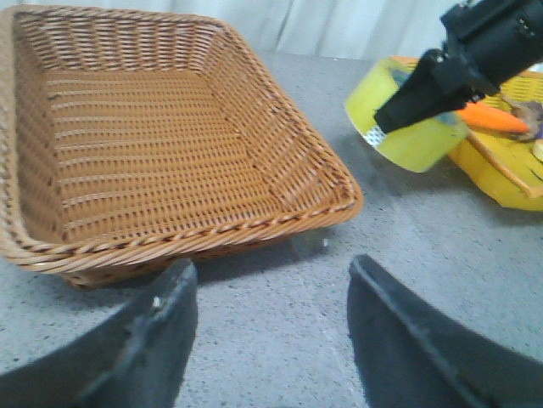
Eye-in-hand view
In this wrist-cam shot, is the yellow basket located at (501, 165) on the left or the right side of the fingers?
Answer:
right
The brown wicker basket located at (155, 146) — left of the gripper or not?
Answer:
yes
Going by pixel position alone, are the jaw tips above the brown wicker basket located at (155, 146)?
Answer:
no
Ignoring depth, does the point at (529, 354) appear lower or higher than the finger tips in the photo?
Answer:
lower
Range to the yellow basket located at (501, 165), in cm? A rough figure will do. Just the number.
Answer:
42
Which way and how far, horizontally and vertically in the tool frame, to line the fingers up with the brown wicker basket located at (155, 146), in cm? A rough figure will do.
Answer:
left: 10 / down: 3
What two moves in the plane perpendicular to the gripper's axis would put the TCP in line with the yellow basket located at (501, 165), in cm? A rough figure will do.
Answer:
right: 23 / down: 6
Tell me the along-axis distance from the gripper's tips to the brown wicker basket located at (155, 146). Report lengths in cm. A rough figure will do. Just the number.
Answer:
28
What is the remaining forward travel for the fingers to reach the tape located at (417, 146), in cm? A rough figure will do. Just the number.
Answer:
27
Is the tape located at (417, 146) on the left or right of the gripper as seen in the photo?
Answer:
right
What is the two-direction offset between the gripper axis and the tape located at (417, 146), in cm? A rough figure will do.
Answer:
right: 14 / down: 3
